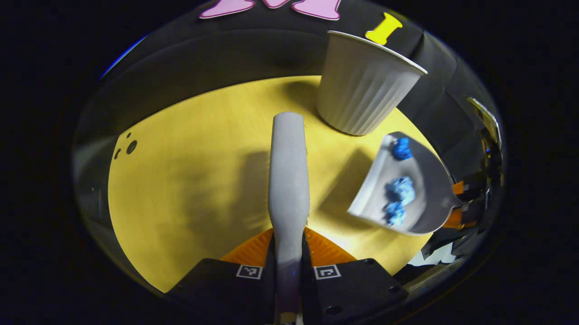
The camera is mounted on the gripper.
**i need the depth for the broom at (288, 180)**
Roughly 0.123 meters.

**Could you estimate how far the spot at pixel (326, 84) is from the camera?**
Close to 0.237 meters.

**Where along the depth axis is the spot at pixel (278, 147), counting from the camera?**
0.139 meters.

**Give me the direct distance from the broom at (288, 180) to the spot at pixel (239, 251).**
About 0.082 meters apart.

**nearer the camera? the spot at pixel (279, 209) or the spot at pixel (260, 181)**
Looks like the spot at pixel (279, 209).

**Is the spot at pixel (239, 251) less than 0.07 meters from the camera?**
no

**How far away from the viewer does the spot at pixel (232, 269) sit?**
It's roughly 0.064 meters from the lens.

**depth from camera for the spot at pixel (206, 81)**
Approximately 0.276 meters.

